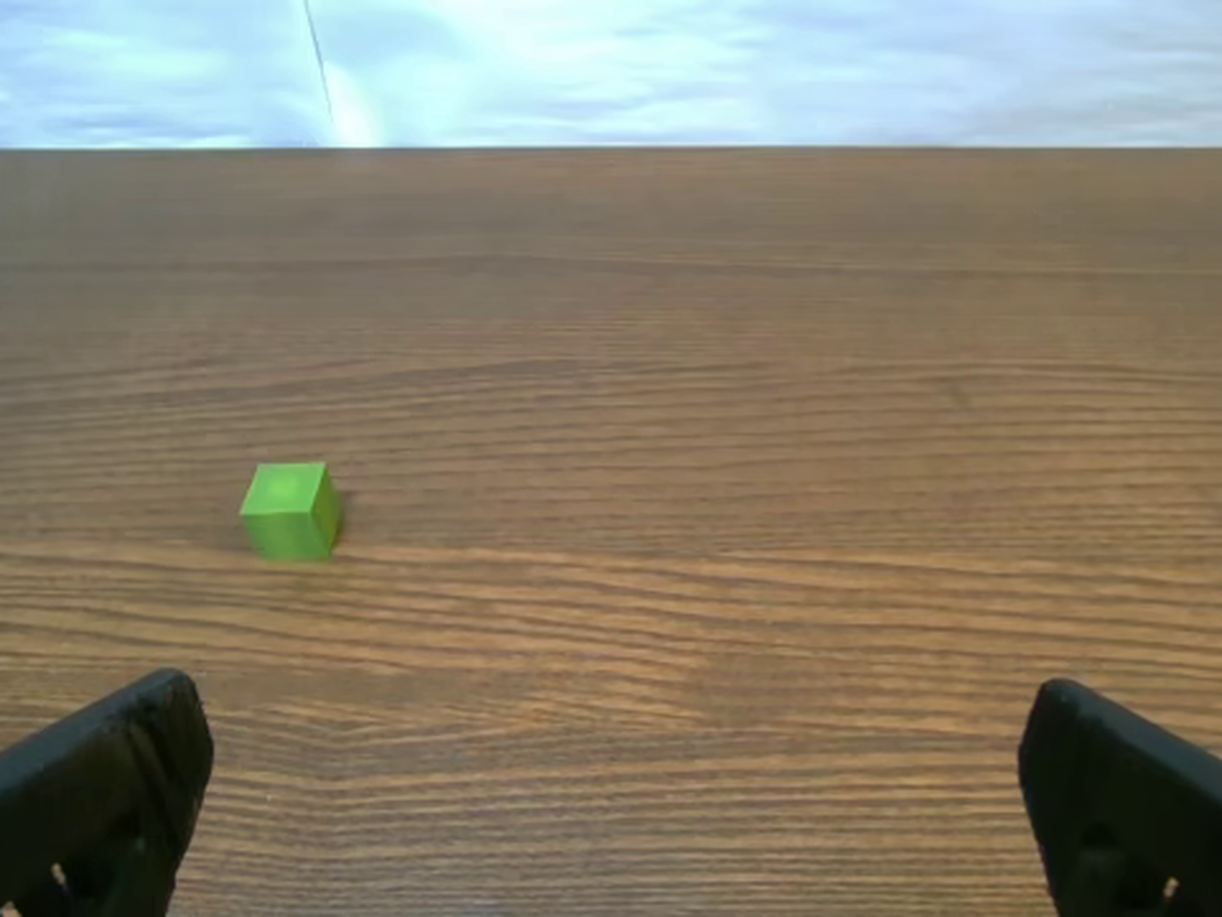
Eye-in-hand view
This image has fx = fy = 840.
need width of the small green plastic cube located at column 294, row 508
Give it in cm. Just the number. 3.5
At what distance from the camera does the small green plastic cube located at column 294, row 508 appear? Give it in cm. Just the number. 30.9
